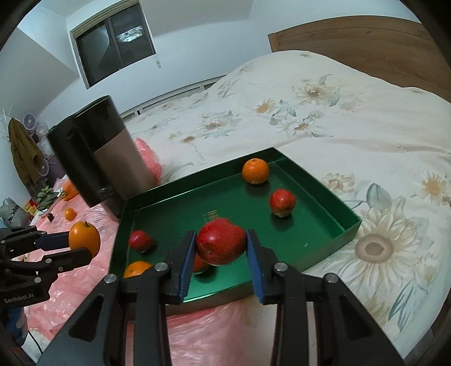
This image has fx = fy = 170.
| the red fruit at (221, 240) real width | 3.1 cm. |
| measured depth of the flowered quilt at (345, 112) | 36.0 cm. |
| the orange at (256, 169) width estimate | 4.5 cm. |
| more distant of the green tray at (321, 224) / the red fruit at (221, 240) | The green tray. |
